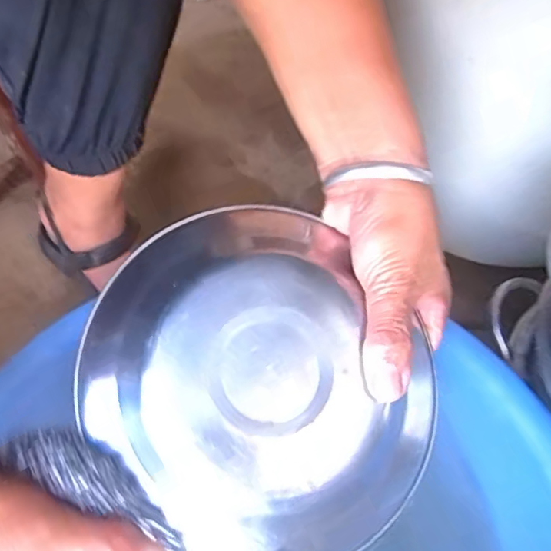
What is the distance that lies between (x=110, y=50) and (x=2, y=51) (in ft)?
0.170

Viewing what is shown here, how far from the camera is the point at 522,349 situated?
376mm

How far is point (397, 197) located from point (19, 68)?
20.6 cm

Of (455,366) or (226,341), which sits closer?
(226,341)

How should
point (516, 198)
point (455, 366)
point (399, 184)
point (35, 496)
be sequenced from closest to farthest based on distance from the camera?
point (35, 496) < point (399, 184) < point (455, 366) < point (516, 198)

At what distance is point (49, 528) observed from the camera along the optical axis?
221 millimetres

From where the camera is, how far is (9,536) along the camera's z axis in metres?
0.213

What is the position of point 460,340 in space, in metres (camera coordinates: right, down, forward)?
(0.117, 0.040, 0.333)

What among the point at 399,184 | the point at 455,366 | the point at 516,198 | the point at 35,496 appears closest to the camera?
the point at 35,496

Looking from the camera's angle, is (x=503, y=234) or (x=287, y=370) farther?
(x=503, y=234)

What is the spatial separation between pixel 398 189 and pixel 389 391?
102 mm

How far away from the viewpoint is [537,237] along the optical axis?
19.07 inches

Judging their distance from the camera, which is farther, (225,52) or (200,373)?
(225,52)

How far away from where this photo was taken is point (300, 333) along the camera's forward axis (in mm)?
263

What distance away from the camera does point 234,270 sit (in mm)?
266

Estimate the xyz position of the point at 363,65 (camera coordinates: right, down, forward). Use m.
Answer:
(0.047, -0.114, 0.280)

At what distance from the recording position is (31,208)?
0.648 m

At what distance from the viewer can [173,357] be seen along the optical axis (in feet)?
0.819

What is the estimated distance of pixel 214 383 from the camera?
0.818 ft

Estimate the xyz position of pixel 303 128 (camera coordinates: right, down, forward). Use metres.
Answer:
(0.017, -0.089, 0.311)

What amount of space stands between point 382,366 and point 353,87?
0.492 feet

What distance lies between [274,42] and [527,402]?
25.3cm

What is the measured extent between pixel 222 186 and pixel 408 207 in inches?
16.58
